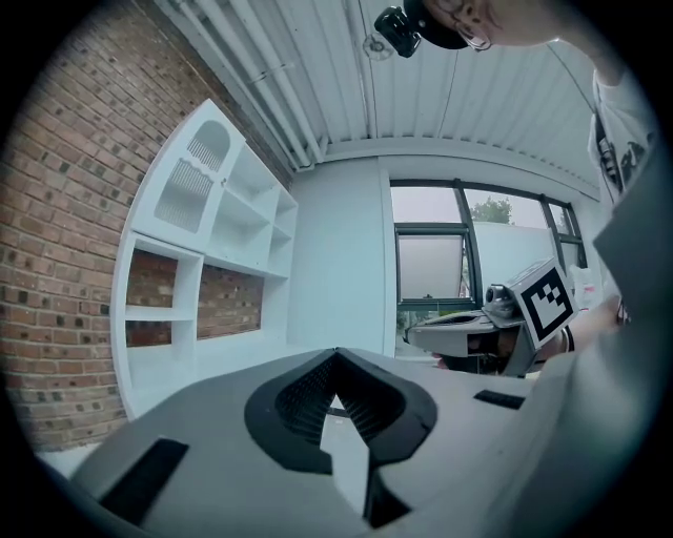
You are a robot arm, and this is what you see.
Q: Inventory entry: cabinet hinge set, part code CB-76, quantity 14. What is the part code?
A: CB-76
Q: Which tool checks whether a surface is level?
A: A spirit level
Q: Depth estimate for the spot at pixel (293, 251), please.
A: 1.5m
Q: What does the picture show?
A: A fisheye view over a gripper's black fingers shows a room with a white shelving unit against a brick wall, windows, and a person at the right beside a device with a black-and-white square marker.
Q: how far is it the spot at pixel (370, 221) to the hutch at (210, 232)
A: 1.3m
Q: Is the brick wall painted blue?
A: No, the bricks are reddish-brown.
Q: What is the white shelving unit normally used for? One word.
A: Storage
